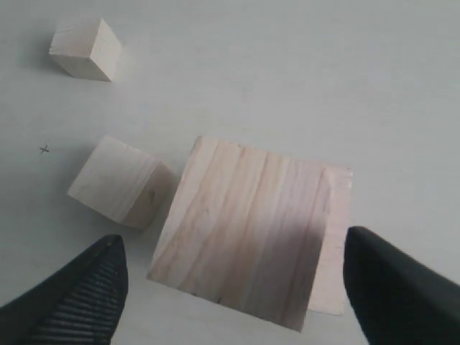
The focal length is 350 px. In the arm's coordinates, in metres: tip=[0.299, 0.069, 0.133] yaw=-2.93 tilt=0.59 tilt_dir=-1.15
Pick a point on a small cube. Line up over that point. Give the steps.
Small cube: at (85, 48)
Where the gripper would land: (237, 256)
Gap right in the image ~ -0.136 m
Gap up in the image ~ 0.156 m
Image right, in the arm's axes = (cos(yaw), sin(yaw)) = (cos(-2.93), sin(-2.93)) = (-0.978, -0.210)
Image up, in the arm's axes = (-sin(yaw), cos(yaw)) = (0.210, -0.978)
Move = gap right * image right + gap up * image up = -0.136 * (-0.978, -0.210) + 0.156 * (0.210, -0.978) = (0.166, -0.124) m
Goal = tip + move = (0.299, 0.069) + (0.166, -0.124) = (0.465, -0.055) m
Length of the move = sqrt(0.166**2 + (-0.124)**2) = 0.207 m
Lined up already (within 0.02 m)? 0.207 >= 0.02, so no
